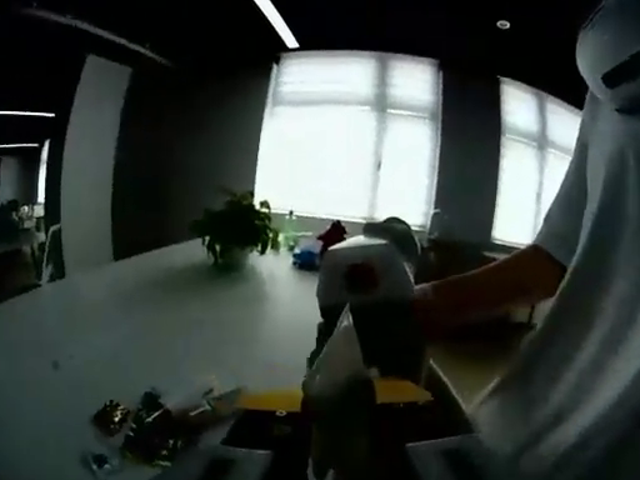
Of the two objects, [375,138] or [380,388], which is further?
[375,138]

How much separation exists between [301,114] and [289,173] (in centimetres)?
64.5

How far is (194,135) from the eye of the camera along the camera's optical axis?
107.23 inches

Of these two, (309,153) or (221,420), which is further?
(309,153)

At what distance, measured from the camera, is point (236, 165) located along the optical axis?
2683mm

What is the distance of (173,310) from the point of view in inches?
26.83

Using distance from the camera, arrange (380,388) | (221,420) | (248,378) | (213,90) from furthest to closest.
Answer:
(213,90) > (248,378) > (221,420) > (380,388)

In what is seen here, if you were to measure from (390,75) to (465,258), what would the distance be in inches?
77.53

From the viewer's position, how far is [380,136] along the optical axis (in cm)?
244.7

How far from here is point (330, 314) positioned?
207 millimetres

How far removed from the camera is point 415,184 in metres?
2.452

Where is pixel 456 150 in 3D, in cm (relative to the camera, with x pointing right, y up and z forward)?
(131.5, 89.3, 223.6)

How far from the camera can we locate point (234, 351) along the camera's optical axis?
0.539 m

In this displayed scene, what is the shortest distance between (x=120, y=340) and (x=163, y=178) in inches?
117.51

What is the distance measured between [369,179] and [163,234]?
2.563m

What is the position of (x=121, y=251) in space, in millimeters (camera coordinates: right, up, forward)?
(-2792, -112, 2966)

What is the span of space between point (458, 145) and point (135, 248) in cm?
409.4

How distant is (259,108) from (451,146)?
2.011 meters

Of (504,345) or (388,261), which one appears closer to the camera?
(388,261)

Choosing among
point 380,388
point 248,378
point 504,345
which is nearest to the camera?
point 380,388

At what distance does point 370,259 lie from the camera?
18.9cm

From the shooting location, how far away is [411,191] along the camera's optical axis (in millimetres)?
2471

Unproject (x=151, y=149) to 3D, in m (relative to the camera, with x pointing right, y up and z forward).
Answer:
(-2.211, 1.220, 2.834)
